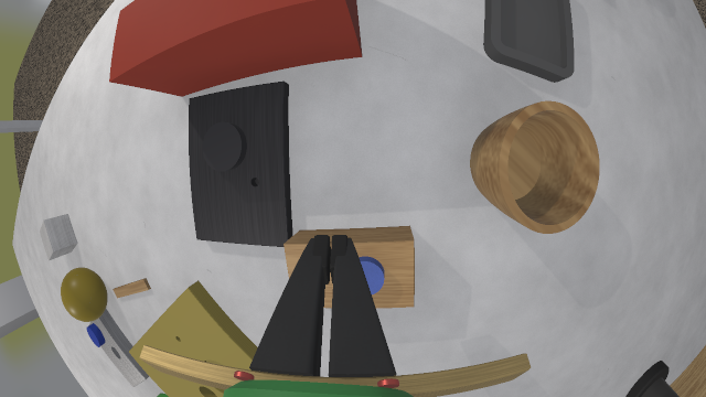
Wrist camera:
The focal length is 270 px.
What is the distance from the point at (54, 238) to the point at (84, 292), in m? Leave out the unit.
0.104
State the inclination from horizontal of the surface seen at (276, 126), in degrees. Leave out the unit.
0
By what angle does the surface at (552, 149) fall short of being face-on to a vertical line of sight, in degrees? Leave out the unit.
85
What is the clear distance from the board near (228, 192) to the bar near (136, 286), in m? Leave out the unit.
0.107
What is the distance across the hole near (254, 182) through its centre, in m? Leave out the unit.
0.006
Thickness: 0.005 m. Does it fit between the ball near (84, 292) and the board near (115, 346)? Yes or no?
yes
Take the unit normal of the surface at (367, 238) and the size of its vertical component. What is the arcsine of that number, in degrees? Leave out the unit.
2
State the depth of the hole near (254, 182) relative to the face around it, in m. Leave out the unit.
0.006
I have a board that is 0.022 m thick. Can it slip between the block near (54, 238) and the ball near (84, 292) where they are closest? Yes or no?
yes
